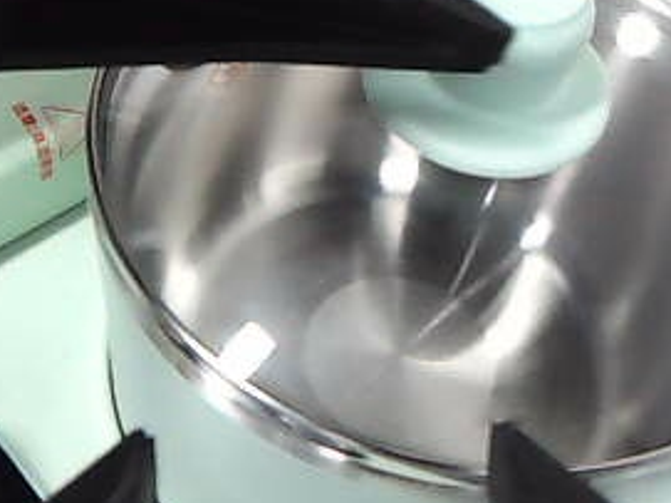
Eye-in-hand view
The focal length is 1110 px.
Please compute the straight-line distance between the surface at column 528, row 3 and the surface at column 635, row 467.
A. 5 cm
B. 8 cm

B.

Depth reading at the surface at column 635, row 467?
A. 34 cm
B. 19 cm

B.

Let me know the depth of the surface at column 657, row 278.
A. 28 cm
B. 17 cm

A.

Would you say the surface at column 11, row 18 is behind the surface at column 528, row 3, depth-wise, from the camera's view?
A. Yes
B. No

B.

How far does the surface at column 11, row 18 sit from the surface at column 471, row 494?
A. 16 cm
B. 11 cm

B.

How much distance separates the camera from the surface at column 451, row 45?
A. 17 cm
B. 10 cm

A.

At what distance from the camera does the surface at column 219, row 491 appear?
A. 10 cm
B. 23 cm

B.

